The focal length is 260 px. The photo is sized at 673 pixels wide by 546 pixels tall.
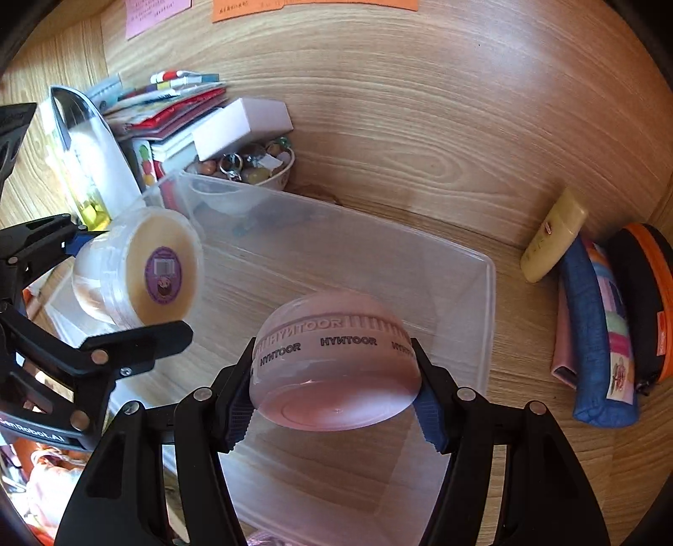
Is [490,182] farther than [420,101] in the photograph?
Yes

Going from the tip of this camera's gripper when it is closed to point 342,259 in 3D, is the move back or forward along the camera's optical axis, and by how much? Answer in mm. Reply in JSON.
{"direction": "forward", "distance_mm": 52}

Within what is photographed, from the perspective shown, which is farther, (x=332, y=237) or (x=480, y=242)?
(x=480, y=242)

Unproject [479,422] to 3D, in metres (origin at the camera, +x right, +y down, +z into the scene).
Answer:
(0.043, 0.042, 0.059)

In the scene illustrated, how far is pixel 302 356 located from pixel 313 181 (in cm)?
24.7

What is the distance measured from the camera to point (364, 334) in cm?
7.5

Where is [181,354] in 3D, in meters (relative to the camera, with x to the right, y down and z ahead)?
(-0.113, 0.057, 0.166)

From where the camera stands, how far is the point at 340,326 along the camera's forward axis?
7.7cm

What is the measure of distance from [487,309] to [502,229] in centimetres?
18.3

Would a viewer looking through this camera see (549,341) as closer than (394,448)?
No

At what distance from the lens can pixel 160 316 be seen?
10.6 cm

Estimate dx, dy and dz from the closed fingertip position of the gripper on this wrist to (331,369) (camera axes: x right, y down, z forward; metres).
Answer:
(-0.001, -0.012, -0.061)

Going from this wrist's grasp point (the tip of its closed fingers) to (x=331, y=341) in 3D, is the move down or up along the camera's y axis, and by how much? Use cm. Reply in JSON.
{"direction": "up", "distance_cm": 1.9}

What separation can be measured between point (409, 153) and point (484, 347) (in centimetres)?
19.5

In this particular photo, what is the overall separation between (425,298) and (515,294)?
11.4 cm

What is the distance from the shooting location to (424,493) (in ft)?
0.369

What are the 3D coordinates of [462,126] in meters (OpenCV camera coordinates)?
(0.115, -0.135, 0.180)

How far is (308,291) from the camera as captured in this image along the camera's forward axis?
20.2cm

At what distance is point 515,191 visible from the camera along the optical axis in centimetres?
20.0

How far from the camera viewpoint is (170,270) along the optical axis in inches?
4.45

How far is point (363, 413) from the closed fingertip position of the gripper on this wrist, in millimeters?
45

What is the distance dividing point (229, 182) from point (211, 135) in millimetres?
71

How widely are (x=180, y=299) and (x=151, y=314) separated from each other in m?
0.022

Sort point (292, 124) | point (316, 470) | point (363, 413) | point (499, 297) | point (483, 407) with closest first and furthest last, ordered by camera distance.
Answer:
1. point (483, 407)
2. point (363, 413)
3. point (316, 470)
4. point (499, 297)
5. point (292, 124)

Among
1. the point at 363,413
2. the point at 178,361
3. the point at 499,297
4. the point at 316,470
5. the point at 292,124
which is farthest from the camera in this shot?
the point at 292,124

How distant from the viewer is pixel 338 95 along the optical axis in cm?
19.8

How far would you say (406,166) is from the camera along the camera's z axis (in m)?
0.233
